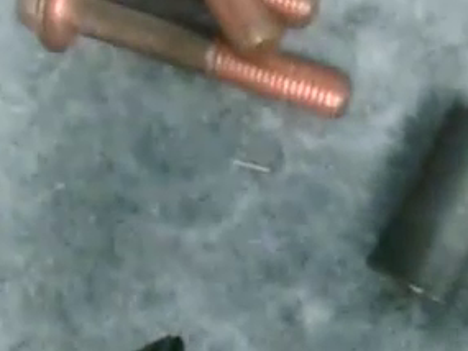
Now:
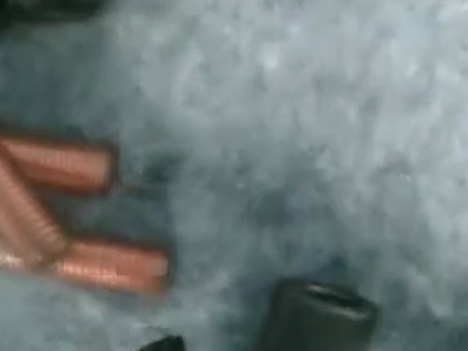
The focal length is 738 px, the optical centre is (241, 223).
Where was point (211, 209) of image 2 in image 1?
[393, 52]
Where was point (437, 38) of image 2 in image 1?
out of view
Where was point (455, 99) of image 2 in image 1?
out of view
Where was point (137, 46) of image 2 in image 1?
out of view
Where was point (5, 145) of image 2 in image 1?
out of view
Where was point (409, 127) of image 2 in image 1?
out of view
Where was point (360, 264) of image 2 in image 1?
out of view
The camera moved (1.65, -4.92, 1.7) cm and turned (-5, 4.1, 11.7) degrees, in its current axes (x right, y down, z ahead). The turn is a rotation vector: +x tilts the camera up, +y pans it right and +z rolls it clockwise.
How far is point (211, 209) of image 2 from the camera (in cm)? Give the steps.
Same point in image 1: (393, 52)
Lens distortion: small
With the camera's turn undone = (393, 52) rotated by (5, -4.1, -11.7) degrees = (297, -37)
Parallax in y = -37 - 209 = -246 px
Pixels from centre = -37 - 223 = -260 px
Depth = (focal length * move down - pixels from centre * move ahead) / parallax = (738 * (-4.92) - (-260) * 1.7) / (-246) = (-3630.96 - (-442)) / (-246) = -3188.96 / (-246) = 13.0 cm
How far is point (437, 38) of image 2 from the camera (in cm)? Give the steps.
Same point in image 1: out of view, so can't triangulate
Depth: about 12.1 cm
